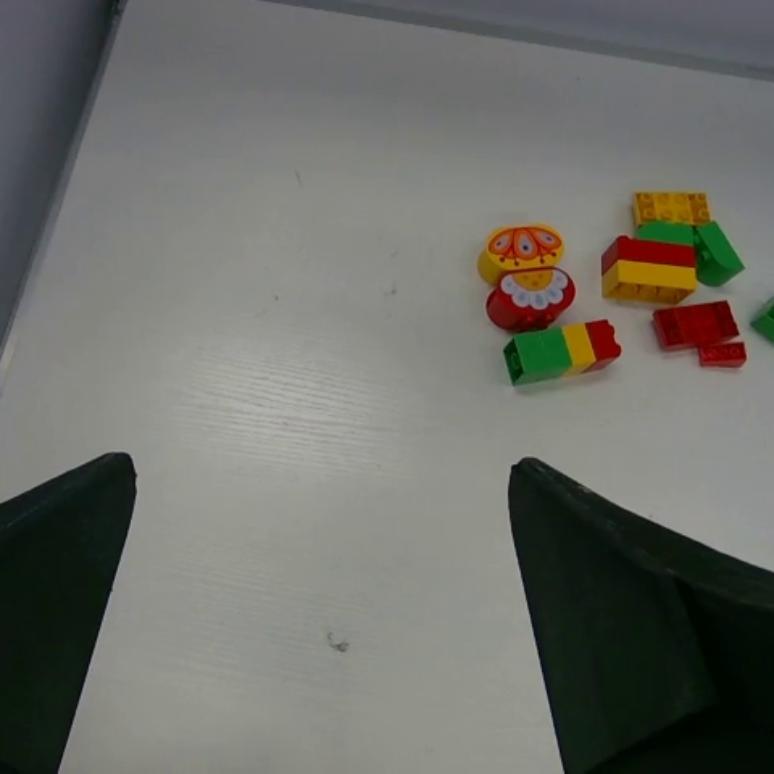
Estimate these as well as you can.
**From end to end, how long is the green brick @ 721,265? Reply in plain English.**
Probably 51 mm.

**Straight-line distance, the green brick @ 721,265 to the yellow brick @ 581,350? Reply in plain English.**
Straight line: 146 mm.

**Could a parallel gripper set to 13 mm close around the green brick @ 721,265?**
nope

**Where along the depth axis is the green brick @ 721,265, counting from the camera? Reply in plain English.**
The camera is 501 mm from the green brick @ 721,265.

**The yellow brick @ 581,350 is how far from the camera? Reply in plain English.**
Around 473 mm.

